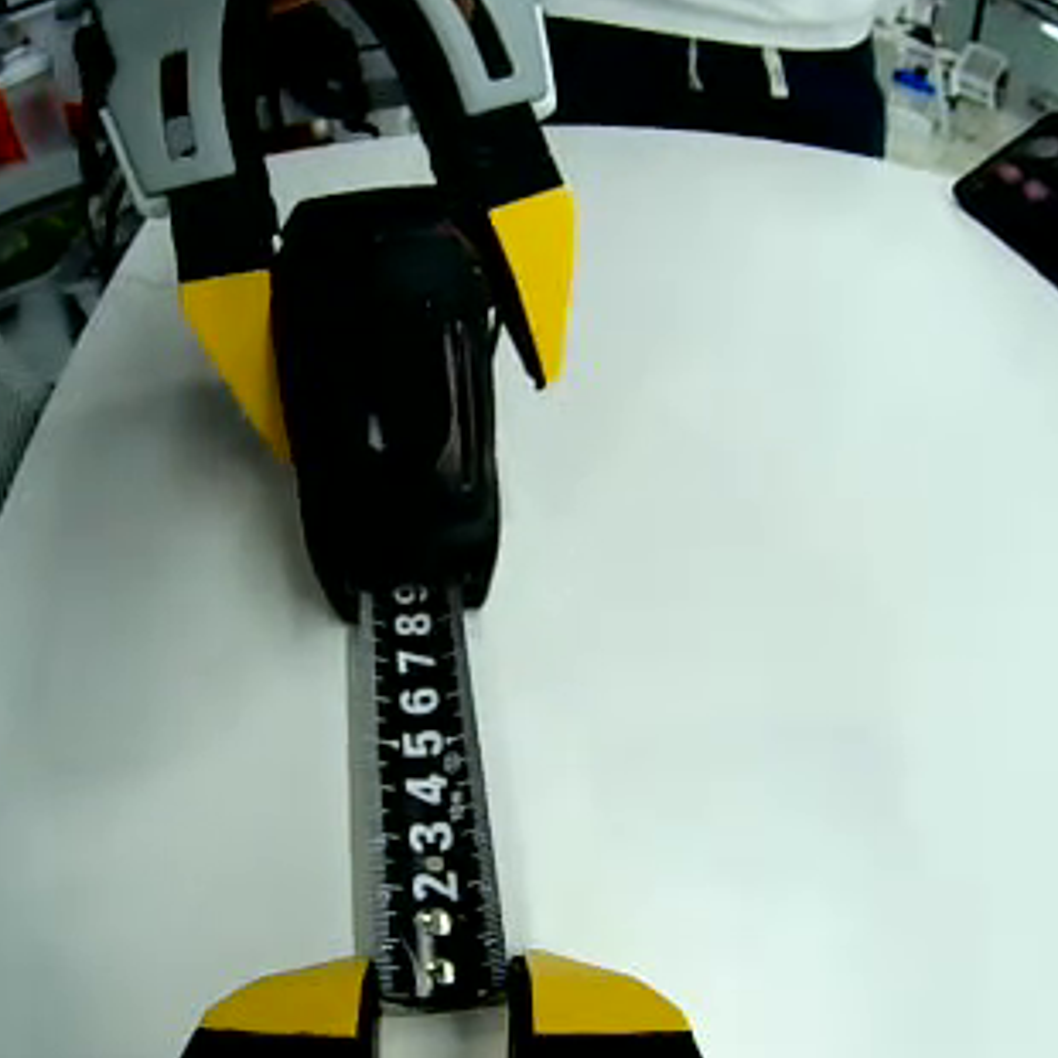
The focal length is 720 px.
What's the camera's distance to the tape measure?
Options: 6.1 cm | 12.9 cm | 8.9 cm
12.9 cm
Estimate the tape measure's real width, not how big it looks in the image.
2.3 cm
